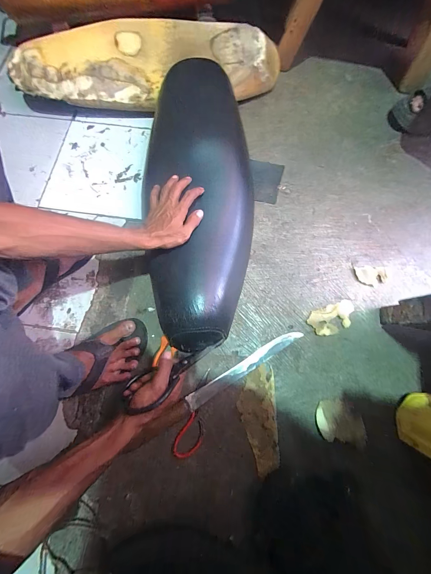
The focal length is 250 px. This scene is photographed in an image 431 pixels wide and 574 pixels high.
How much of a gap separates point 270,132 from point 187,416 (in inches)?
29.94

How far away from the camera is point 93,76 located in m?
0.582

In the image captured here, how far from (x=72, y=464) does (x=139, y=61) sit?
0.870 meters

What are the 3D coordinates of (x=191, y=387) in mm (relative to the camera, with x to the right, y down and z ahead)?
(-51, 206, 561)

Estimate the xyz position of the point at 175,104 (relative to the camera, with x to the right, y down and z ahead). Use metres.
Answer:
(-0.102, -0.464, 0.568)

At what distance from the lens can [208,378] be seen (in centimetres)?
56.9

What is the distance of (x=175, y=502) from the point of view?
1.730 ft

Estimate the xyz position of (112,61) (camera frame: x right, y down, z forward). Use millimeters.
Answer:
(-269, -594, 576)

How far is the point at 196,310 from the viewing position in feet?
1.523

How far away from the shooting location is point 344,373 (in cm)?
56.3

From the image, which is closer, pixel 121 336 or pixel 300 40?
pixel 121 336

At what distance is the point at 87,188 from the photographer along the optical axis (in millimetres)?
640

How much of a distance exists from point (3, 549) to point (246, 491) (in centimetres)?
37.3

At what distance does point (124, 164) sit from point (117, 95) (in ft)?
0.596

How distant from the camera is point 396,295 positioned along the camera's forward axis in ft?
1.938

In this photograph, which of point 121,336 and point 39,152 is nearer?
point 121,336

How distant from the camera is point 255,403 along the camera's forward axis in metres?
0.549

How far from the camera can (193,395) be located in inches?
21.89

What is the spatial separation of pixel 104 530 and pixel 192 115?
2.891 feet

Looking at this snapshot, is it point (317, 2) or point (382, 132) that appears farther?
point (382, 132)

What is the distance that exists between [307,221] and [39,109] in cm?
85.1
